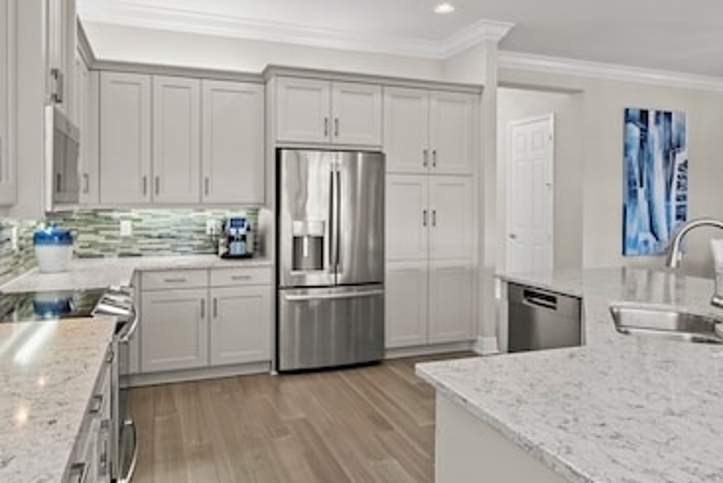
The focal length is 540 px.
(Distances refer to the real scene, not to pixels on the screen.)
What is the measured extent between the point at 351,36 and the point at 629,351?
3840 mm

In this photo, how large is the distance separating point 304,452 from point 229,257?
1.83 m

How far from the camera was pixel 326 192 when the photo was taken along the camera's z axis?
4.17 metres

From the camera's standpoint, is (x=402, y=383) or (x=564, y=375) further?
(x=402, y=383)

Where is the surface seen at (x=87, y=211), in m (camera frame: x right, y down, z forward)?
(-2.11, -0.24, 4.07)

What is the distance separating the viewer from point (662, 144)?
6.04m

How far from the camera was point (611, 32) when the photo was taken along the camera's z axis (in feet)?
15.2

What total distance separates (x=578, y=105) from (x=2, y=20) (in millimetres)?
5414

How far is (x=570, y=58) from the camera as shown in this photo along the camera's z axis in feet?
17.8

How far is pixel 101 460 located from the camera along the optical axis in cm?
181

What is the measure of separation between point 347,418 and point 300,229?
1.45 meters

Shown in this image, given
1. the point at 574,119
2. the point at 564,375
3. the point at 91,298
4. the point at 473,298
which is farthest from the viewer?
the point at 574,119

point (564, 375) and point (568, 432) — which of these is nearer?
point (568, 432)

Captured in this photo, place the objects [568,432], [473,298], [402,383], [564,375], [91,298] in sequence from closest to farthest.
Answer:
[568,432], [564,375], [91,298], [402,383], [473,298]

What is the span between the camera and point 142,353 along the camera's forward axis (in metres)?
3.83

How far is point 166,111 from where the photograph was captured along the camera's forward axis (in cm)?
402

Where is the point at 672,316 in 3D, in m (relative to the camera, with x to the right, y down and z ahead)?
(1.30, 0.31, 2.34)

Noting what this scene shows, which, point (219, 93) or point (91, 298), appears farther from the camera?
point (219, 93)

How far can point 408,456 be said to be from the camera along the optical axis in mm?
2906

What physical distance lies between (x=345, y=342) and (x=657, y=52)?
13.3 ft

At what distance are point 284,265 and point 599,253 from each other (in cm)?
358

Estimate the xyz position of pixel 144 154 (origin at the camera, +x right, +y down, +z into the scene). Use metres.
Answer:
(-1.64, -0.66, 3.99)

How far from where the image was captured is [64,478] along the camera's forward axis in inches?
38.2
